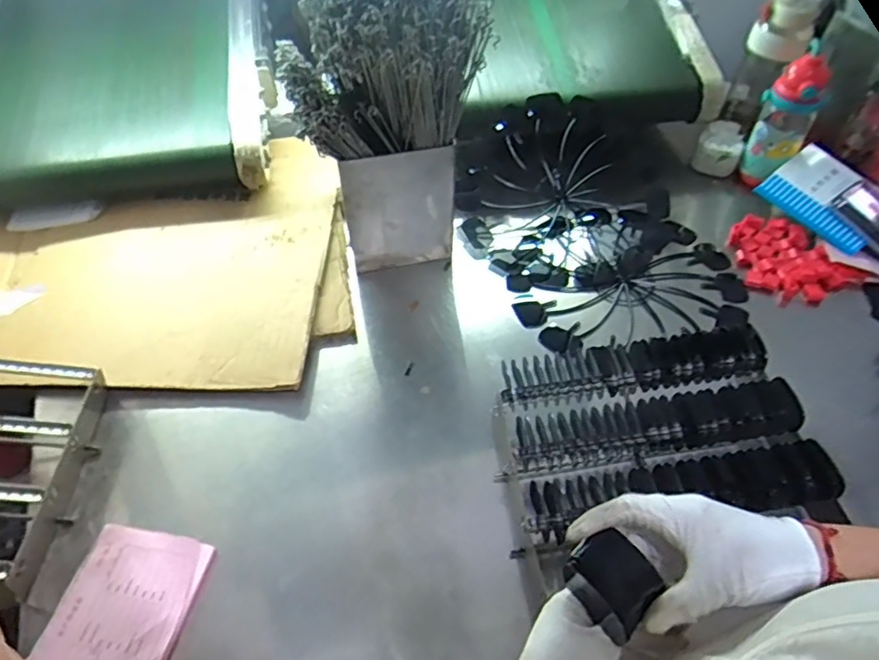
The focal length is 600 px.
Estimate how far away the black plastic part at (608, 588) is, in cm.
41.3
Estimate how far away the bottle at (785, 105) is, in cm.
94.1
